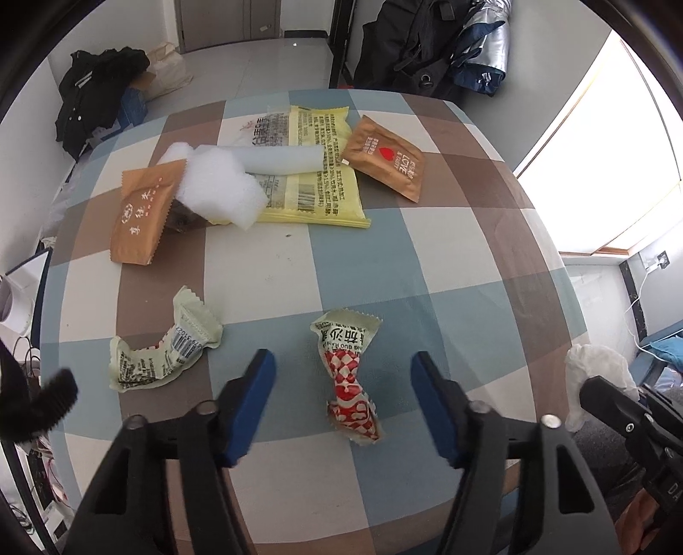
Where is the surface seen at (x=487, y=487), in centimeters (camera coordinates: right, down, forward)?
(3.5, 4.7, 4.2)

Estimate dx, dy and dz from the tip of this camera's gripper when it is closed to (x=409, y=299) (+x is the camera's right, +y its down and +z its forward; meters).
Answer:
(0.039, -0.030, 0.016)

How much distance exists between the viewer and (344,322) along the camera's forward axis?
121 millimetres

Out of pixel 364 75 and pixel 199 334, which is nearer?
pixel 199 334

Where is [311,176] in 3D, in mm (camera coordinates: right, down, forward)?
(-19, -75, 159)

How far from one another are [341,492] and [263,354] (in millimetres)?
82

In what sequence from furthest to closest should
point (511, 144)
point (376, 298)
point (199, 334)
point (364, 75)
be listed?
point (364, 75)
point (511, 144)
point (376, 298)
point (199, 334)

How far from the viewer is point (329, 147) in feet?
0.550

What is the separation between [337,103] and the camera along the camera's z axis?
0.209m

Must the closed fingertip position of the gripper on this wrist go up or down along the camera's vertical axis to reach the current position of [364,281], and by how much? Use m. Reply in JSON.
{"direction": "up", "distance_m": 0.040}

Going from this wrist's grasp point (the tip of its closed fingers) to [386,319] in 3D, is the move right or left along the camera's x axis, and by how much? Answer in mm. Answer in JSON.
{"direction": "right", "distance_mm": 25}

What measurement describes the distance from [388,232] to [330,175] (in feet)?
0.174

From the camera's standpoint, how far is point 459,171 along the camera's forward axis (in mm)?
195

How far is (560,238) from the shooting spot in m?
0.514

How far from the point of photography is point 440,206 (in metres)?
0.176

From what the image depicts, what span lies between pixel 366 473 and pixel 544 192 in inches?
19.28

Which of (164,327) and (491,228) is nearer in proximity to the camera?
(164,327)

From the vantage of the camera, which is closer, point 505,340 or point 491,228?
point 505,340

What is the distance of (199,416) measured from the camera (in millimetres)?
68

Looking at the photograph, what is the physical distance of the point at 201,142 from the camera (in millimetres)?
170

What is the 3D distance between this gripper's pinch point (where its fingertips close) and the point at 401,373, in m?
0.033

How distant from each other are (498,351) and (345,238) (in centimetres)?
11.9

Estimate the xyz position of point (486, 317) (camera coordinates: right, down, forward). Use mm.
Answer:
(93, 17, 149)

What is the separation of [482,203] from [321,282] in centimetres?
14.9

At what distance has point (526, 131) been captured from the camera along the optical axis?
0.783ft

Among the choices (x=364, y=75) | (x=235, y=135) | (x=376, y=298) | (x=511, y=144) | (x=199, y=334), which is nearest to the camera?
(x=199, y=334)

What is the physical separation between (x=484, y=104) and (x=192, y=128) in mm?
411
